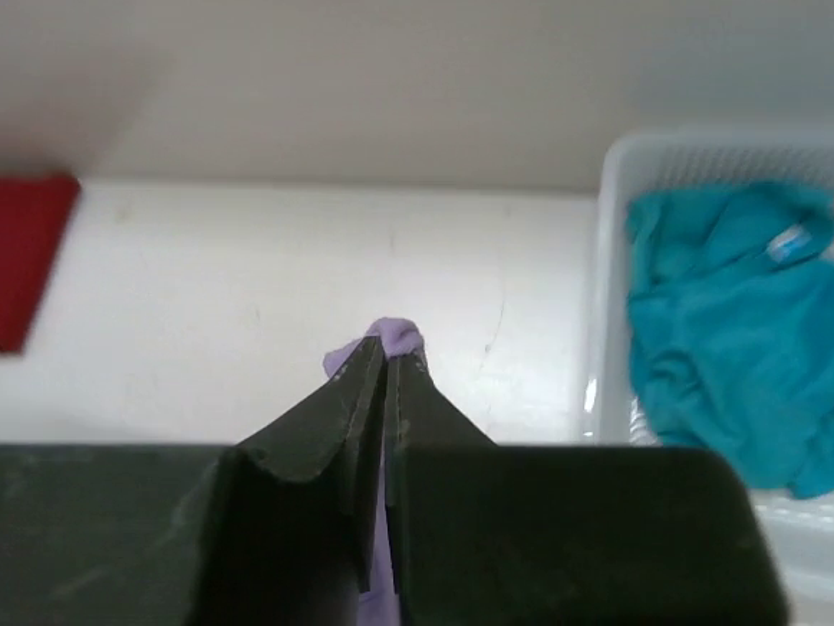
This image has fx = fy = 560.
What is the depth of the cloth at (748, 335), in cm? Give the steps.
Actual span ~ 25.3 cm
Opposite edges: (748, 185), (748, 483)
Apparent span = 483 - 185 = 298 px
Distance from the camera = focal length * actual span / apparent span = 560 * 25.3 / 298 = 47.5 cm
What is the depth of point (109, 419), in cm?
61.9
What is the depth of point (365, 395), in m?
0.101
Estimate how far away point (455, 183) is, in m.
0.613
